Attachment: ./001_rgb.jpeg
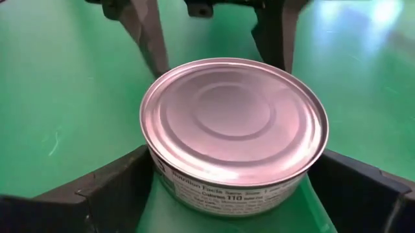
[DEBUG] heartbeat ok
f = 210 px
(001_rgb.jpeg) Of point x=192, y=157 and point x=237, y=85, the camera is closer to point x=192, y=157.
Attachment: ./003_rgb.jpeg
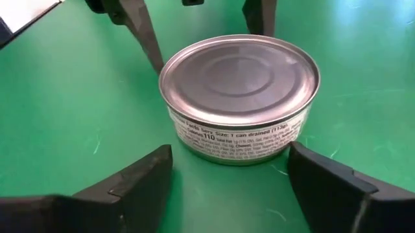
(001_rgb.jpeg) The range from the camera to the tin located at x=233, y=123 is 4 inches.
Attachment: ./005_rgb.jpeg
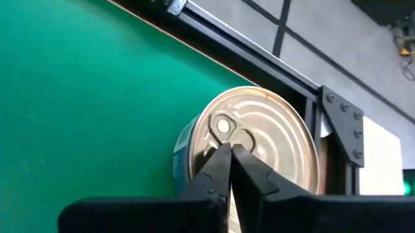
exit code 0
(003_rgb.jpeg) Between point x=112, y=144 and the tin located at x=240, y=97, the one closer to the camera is the tin located at x=240, y=97.
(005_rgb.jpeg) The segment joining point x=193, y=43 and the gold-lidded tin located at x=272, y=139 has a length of 4 inches.
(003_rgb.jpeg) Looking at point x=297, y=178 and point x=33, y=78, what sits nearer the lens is point x=297, y=178.
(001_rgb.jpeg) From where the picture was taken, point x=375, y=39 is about 10 inches away.
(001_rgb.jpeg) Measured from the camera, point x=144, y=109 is 4 inches away.
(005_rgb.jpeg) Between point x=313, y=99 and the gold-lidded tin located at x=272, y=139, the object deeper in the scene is point x=313, y=99.
